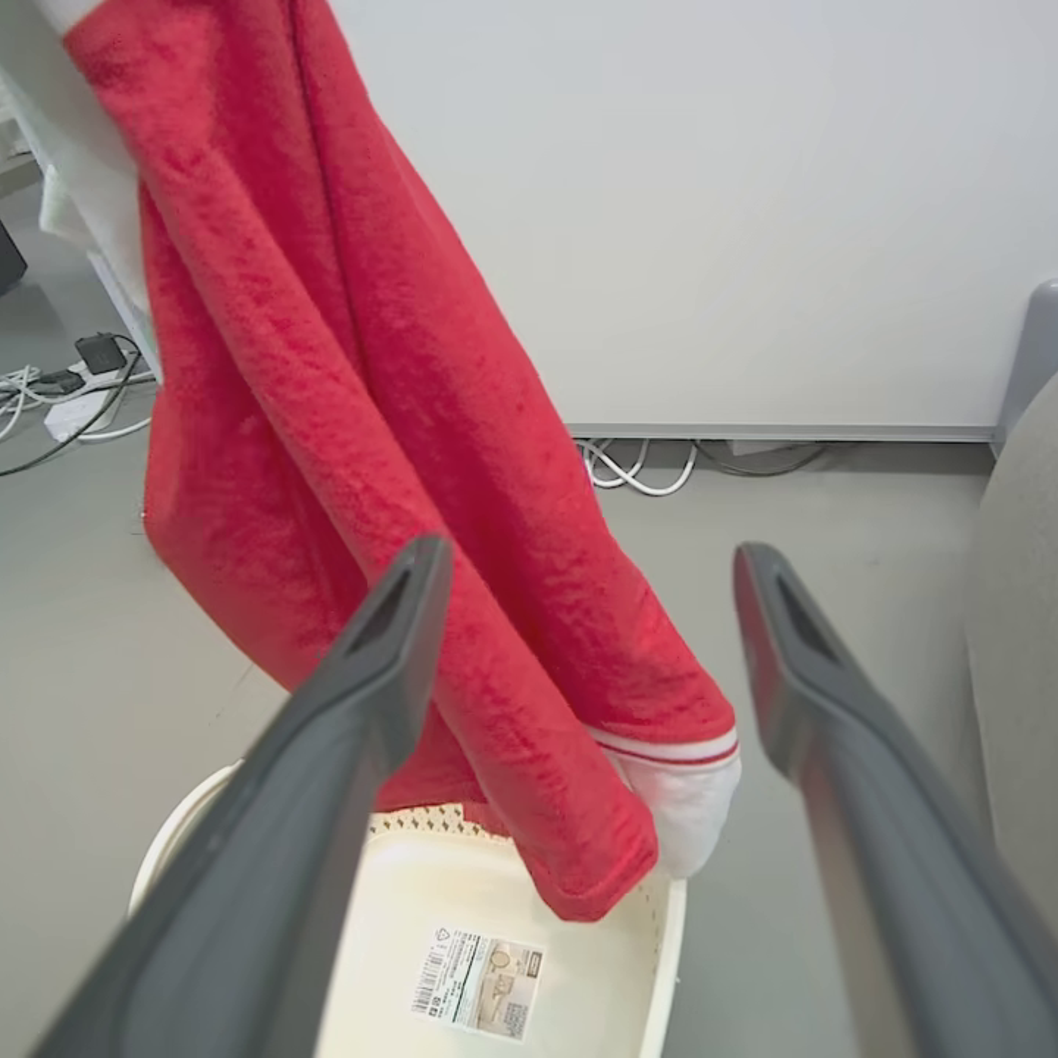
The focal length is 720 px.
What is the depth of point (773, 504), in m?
0.816
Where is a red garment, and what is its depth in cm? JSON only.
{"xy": [357, 428], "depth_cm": 15.2}
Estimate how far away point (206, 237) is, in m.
0.134
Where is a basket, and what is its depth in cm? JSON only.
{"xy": [475, 974], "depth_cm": 48.6}
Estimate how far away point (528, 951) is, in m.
0.493
